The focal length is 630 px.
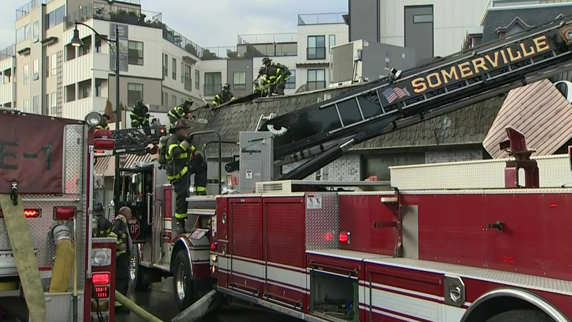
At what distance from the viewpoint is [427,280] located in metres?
4.92

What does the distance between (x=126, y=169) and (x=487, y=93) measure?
24.9ft

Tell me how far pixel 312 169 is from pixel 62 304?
4.82m

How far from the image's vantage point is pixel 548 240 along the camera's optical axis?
4293 millimetres

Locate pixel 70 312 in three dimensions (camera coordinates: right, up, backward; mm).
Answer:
(-1763, -1239, -5129)

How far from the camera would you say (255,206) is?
7.78 m

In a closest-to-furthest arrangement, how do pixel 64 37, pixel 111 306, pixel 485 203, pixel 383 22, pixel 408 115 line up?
pixel 485 203
pixel 111 306
pixel 408 115
pixel 383 22
pixel 64 37

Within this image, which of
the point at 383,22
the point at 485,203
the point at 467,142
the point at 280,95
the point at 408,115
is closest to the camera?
the point at 485,203

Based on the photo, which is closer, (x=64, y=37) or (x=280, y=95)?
(x=280, y=95)

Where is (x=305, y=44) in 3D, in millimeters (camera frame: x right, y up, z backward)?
(1514, 9158, -49219)

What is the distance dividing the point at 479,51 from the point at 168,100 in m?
41.6

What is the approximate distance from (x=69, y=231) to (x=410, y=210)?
9.70 feet

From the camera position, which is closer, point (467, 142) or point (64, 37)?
point (467, 142)

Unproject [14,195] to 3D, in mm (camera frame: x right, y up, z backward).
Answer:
(-2205, -279, -5098)

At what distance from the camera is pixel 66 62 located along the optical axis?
46.5 metres

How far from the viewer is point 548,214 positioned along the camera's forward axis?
169 inches

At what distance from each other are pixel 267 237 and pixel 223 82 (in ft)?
157

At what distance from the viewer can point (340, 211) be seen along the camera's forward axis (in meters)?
6.70

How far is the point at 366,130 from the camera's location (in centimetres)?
888

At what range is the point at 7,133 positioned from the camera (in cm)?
521

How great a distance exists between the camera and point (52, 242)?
17.2ft

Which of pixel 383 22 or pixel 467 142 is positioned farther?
pixel 383 22

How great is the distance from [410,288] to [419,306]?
18 cm
